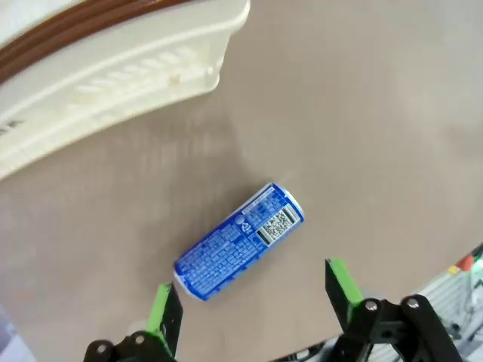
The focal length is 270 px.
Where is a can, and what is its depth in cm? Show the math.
Location: (239, 240)
Opposite edges: (184, 287), (293, 196)
Span in pixels = √((293 - 184)² + (287 - 196)²) = 142 px
Real span ≈ 13.1 cm
Depth = focal length × real span / span in pixels = 270 × 13.1 / 142 = 24.9 cm
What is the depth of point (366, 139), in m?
0.31
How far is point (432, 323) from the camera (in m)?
0.07
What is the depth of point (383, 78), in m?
0.30
